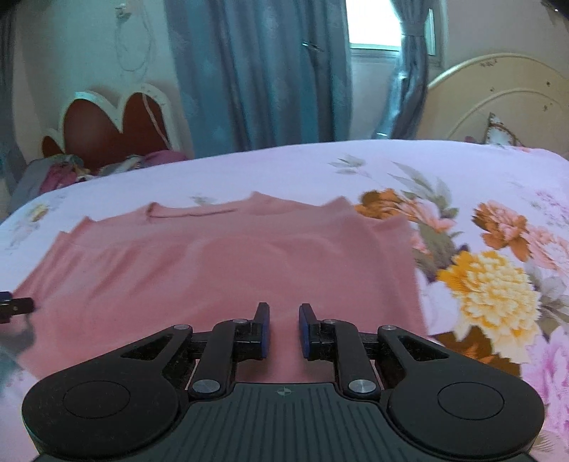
**Question:** Going by depth from the camera, is the spot at <102, 257> the nearer one relative to the spot at <400, 93>?
**Answer:** yes

**Question:** How far back from the lens is the spot at <393, 215>?
**Answer:** about 286 mm

**Question:** Find the distance between the spot at <283, 80> and the camera.
**Answer:** about 1043 mm

**Question:** How much farther than the spot at <428, 226> is the spot at <168, 219> from the camera?
**Answer:** about 71 mm

**Question:** Please verify whether the lens is less than 90 mm from the spot at <313, 401>.
**Answer:** yes

**Question:** Distance between the spot at <393, 215> and the spot at <283, 80> please
**Answer:** about 1051 mm

**Question:** Judging from the image, how far is the spot at <102, 257> from the spot at <313, 401>?
**Answer:** about 337 mm

